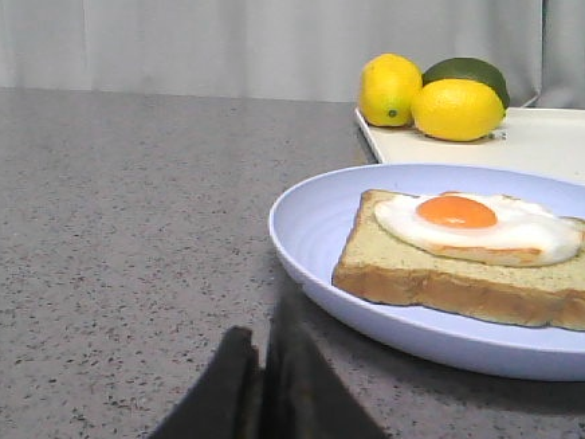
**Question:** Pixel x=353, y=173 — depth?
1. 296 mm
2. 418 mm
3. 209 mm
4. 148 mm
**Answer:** 2.

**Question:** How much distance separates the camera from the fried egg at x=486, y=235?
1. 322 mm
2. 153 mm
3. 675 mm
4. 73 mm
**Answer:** 1.

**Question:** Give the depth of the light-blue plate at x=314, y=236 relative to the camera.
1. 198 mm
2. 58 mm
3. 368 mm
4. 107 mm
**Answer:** 3.

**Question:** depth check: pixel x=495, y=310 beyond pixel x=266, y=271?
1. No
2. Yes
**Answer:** 1.

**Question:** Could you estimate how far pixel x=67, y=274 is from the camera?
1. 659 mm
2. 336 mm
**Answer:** 2.

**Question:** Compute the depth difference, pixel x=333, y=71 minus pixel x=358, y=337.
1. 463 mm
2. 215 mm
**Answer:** 1.

